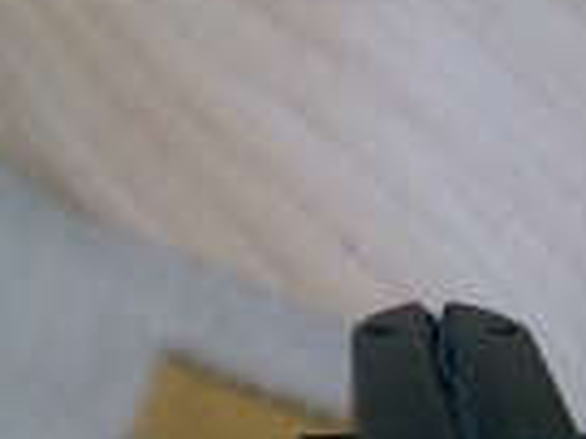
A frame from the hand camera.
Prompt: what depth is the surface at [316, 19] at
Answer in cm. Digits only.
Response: 21.9

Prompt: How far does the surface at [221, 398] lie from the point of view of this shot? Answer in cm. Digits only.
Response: 17.4

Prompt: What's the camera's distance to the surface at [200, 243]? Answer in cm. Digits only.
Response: 19.5

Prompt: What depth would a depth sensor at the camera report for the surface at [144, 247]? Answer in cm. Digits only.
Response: 19.4

